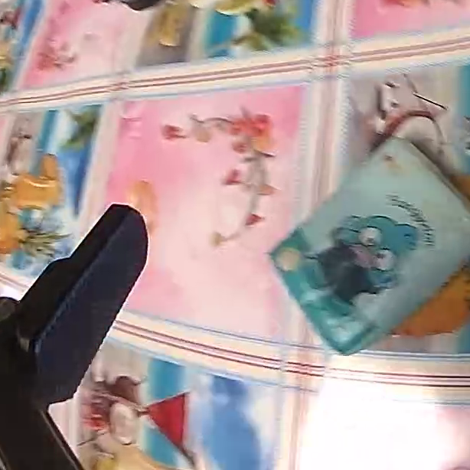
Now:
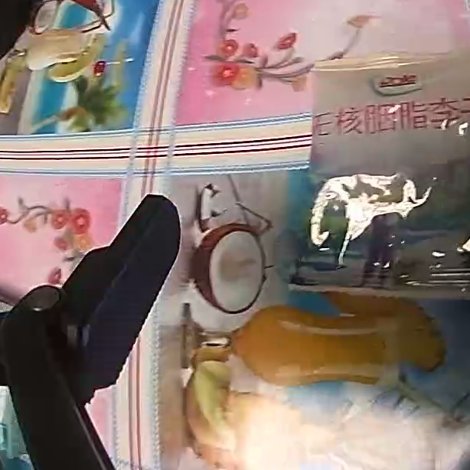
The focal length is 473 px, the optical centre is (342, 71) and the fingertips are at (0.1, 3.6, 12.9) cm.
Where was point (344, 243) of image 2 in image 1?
out of view
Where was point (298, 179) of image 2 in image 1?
[468, 71]
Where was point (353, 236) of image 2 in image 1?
out of view
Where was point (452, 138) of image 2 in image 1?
out of view
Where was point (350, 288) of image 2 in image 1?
out of view
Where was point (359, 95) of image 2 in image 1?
out of view
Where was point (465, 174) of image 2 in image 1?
out of view
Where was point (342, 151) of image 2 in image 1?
out of view
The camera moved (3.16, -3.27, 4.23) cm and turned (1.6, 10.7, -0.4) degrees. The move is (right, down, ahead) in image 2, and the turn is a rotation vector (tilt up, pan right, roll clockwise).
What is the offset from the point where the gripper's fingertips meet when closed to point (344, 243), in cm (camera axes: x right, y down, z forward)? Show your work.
In image 1: out of view, so can't triangulate
Depth ≈ 14.1 cm
Right of the camera ≈ 0.0 cm
Down from the camera ≈ 5.4 cm
Offset = (right, down, depth) - fingertips = (0.0, 5.4, 14.1) - (0.1, 3.6, 12.9) = (-0.1, 1.8, 1.2) cm
Is that point where the fingertips would close? no
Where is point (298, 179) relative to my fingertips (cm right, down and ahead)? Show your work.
In image 1: (468, 71)
Lens distortion: small
Without the rotation = (468, 71) rotated by (-1.6, -10.7, 0.4) degrees = (377, 85)
Parallax in y = 85 - 179 = -94 px
Pixels from centre = 85 - 71 = 14 px
Depth = (focal length * move down - pixels from centre * move ahead) / parallax = (473 * (-3.27) - 14 * 4.23) / (-94) = (-1546.71 - 59.22) / (-94) = -1605.93 / (-94) = 17.1 cm
Right of the camera = (x - centre x) * depth / focal length = (298 - 342) * 17.1 / 473 = -1.6 cm
Down from the camera = (y - centre y) * depth / focal length = (179 - 71) * 17.1 / 473 = 3.9 cm
Offset = (right, down, depth) - fingertips = (-1.6, 3.9, 17.1) - (0.1, 3.6, 12.9) = (-1.7, 0.3, 4.2) cm
Is that point where the fingertips would close? no
